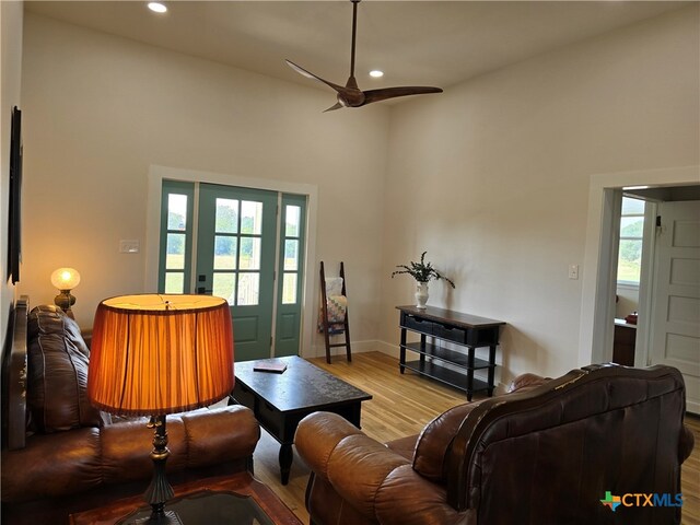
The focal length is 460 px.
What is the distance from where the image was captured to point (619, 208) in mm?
3871

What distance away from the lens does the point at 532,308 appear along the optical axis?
432 cm

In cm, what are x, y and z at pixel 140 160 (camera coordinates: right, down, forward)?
(-206, -101, 450)

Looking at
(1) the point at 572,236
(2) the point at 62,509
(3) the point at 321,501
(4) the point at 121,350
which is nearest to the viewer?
(4) the point at 121,350

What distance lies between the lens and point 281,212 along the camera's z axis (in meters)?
5.37

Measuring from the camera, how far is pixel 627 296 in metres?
5.96

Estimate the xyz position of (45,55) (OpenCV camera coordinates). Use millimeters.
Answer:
(-2681, -1825, 4016)

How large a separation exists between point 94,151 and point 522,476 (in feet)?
14.6

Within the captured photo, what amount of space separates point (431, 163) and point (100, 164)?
139 inches

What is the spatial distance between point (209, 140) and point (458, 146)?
8.92 feet

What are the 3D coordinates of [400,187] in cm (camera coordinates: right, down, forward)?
(66, -97, 589)

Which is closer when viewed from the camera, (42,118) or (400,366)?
(42,118)

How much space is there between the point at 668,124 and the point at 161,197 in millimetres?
4469

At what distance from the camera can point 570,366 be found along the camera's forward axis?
3996 mm

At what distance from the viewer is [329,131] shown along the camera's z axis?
222 inches

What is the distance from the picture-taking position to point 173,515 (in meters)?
1.33

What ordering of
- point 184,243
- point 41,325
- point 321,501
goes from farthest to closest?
point 184,243
point 41,325
point 321,501

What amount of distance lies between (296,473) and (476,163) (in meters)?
3.56

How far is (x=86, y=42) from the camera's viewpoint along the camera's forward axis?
419cm

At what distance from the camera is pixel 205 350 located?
3.74 ft

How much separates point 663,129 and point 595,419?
2833 millimetres

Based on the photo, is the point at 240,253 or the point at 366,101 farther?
the point at 240,253
